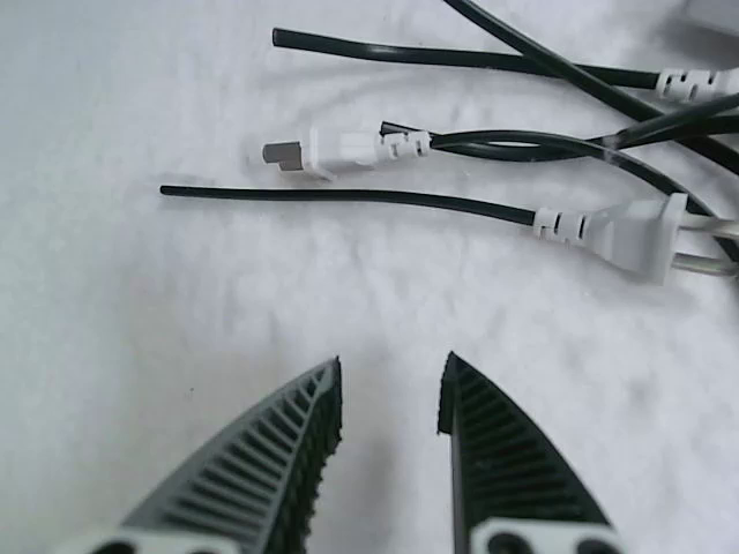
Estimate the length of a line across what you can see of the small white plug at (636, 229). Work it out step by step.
Physical size ≈ 2.0 cm
Opposite edges: (633, 202), (641, 275)
Apparent size = √((641 - 633)² + (275 - 202)²) = 73 px
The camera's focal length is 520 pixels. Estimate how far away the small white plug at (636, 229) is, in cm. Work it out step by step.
Depth = focal length · physical size / apparent size = 520 · 2.0 / 73 = 14.2 cm
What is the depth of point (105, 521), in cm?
16.0
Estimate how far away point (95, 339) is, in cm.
18.0
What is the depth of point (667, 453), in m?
0.134
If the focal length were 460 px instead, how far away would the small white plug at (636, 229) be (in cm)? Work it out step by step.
Depth = focal length · physical size / apparent size = 460 · 2.0 / 73 = 12.6 cm
